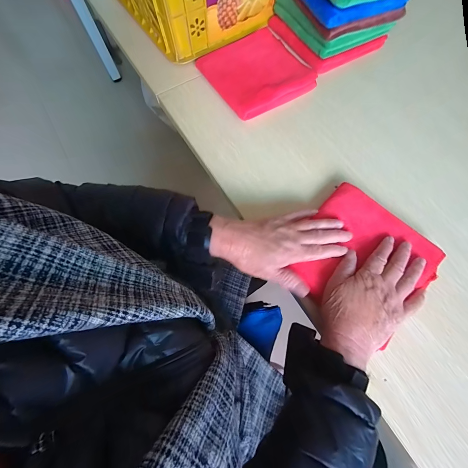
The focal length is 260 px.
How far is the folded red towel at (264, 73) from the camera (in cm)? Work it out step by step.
Endpoints: (196, 61), (316, 84)
Physical size ≈ 23.2 cm
Size in the image = sqrt((316 - 196)^2 + (84 - 61)^2) = 122 px
Depth = focal length * physical size / size in the image = 260 * 23.2 / 122 = 49.4 cm
